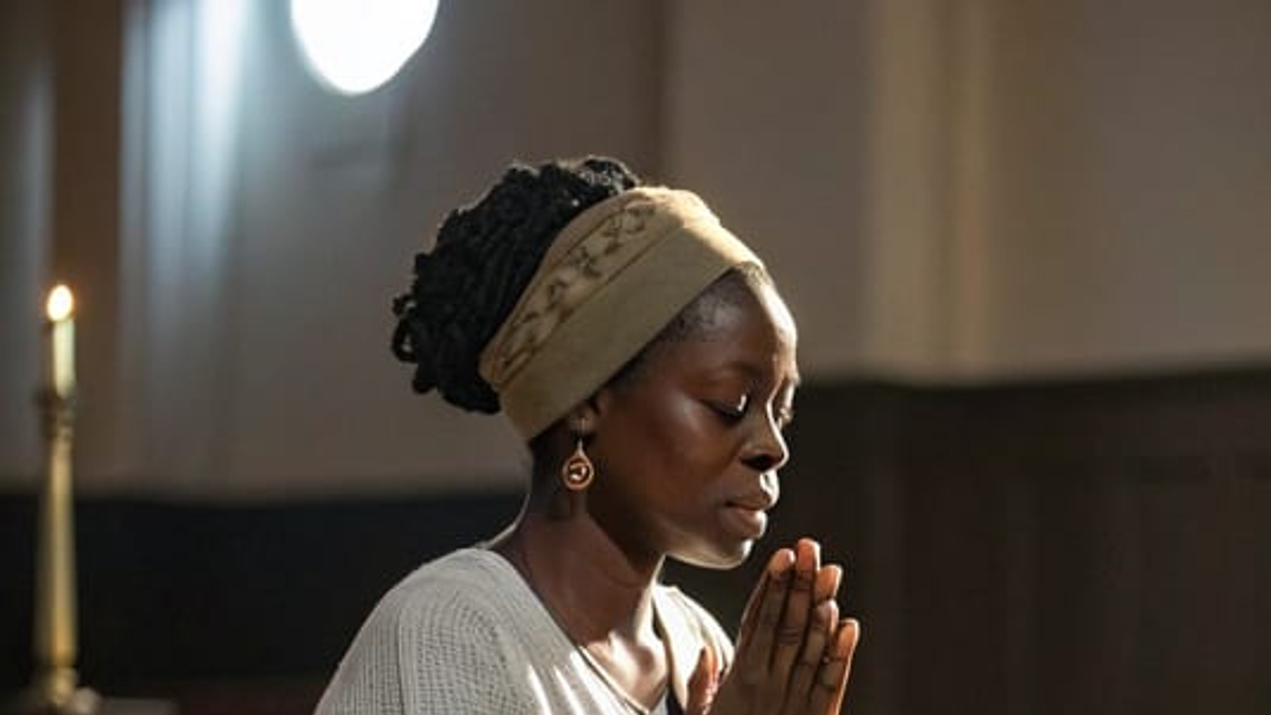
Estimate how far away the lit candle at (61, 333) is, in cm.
1032.1
